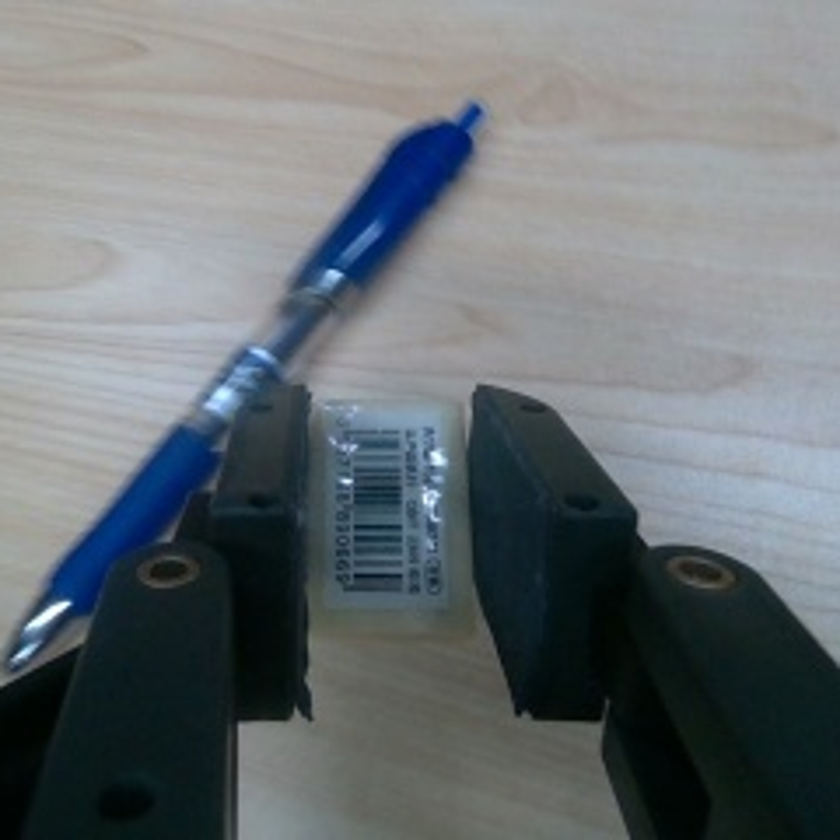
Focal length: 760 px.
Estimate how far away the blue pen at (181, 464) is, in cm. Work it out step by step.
Physical size ≈ 14.6 cm
Opposite edges: (16, 671), (471, 103)
Size in the image = √((471 − 16)² + (671 − 103)²) = 728 px
Distance = focal length × physical size / size in the image = 760 × 14.6 / 728 = 15.2 cm
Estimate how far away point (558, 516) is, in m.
0.074
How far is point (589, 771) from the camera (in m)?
0.120
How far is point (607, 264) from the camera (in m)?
0.153
